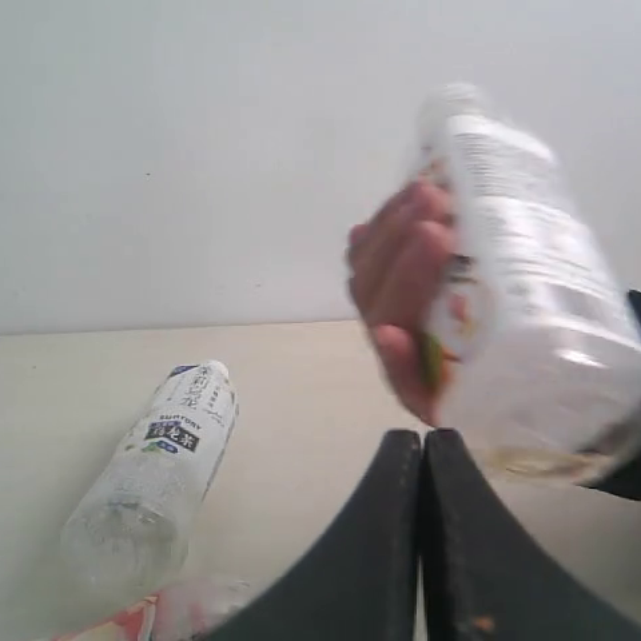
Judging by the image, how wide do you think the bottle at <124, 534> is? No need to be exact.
6 centimetres
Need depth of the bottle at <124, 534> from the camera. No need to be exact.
37 centimetres
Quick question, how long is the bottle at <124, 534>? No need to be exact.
16 centimetres
